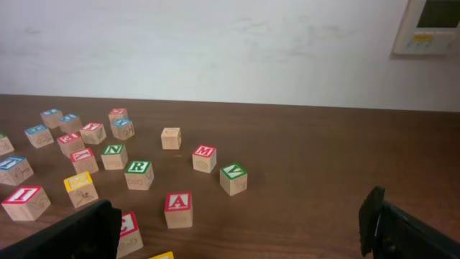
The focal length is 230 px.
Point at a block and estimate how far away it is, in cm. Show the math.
Pixel: (27, 202)
Endpoints: (16, 191), (38, 217)
Apparent size = √((38 - 16)² + (217 - 191)²) = 34 px
Physical size ≈ 4.4 cm
Distance from the camera = focal length × physical size / apparent size = 230 × 4.4 / 34 = 29.8 cm
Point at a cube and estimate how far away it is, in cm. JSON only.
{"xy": [79, 184], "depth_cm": 30.8}
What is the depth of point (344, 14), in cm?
50.2
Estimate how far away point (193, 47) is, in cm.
56.4
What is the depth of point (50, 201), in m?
0.321
